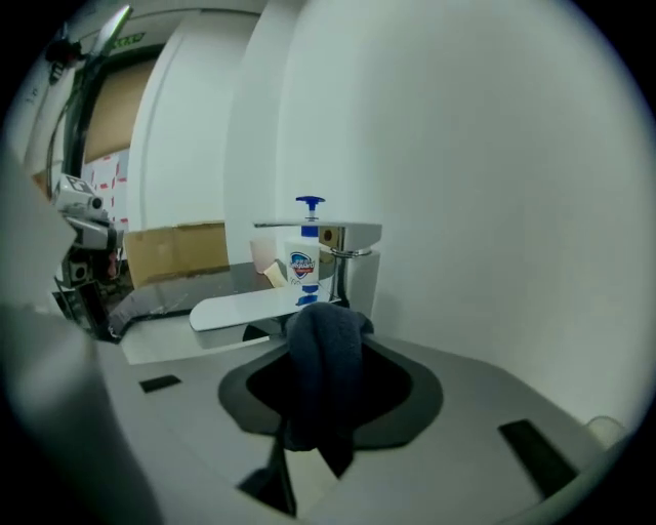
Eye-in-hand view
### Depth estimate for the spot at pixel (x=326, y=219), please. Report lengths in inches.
11.8 inches

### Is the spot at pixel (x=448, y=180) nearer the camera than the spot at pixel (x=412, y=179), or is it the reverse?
The spot at pixel (x=448, y=180)

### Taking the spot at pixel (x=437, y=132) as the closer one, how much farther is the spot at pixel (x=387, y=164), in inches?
2.3 inches

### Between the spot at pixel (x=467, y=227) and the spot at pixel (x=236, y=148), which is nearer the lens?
The spot at pixel (x=467, y=227)

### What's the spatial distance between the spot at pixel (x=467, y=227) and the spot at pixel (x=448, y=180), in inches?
1.8 inches

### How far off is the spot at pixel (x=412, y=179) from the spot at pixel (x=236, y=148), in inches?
25.4 inches

